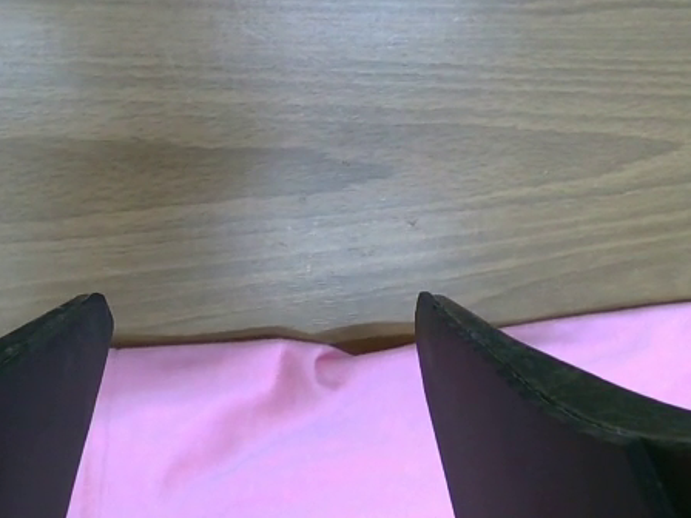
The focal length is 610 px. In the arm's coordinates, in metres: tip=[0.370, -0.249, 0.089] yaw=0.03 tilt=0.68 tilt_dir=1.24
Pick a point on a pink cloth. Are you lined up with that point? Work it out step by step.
Pink cloth: pixel (266, 470)
Spot straight below the gripper: (215, 237)
Offset right in the picture ≈ 0.017 m
Offset up in the picture ≈ -0.102 m
Picture right, in the arm's axes = (cos(yaw), sin(yaw)) = (cos(0.03), sin(0.03)) = (1.000, 0.030)
Picture up, in the arm's axes = (-sin(yaw), cos(yaw)) = (-0.030, 1.000)
Move = offset right × picture right + offset up × picture up = 0.017 × (1.000, 0.030) + (-0.102) × (-0.030, 1.000) = (0.020, -0.101) m
Target = tip + move = (0.370, -0.249) + (0.020, -0.101) = (0.390, -0.350) m
Length of the move = √(0.020² + (-0.101)²) = 0.103 m
Lined up (within 0.02 m)? 0.103 ≥ 0.02, so no
